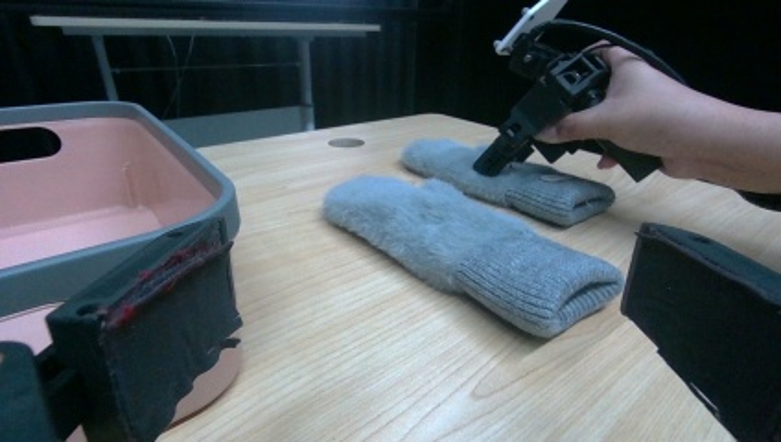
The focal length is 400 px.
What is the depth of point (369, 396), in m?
0.178
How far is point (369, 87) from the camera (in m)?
2.046
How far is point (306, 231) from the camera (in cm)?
31.8
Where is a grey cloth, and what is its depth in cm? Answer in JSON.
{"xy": [465, 245], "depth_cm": 24.5}
